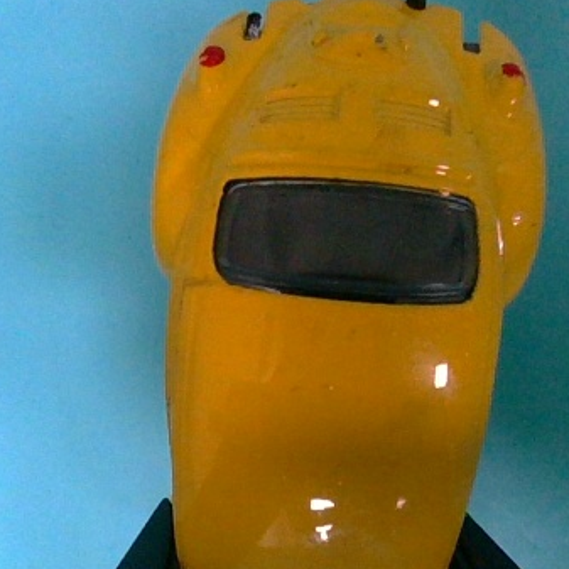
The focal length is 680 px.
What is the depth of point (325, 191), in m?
0.068
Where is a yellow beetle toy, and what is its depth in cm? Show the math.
Pixel: (343, 313)
Edges: (170, 303), (501, 335)
Span in pixels = √((501 - 170)² + (335 - 303)²) = 333 px
Real span ≈ 3.5 cm
Distance from the camera = focal length · real span / span in pixels = 680 · 3.5 / 333 = 7.1 cm
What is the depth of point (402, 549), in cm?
7.3
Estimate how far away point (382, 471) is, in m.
0.070
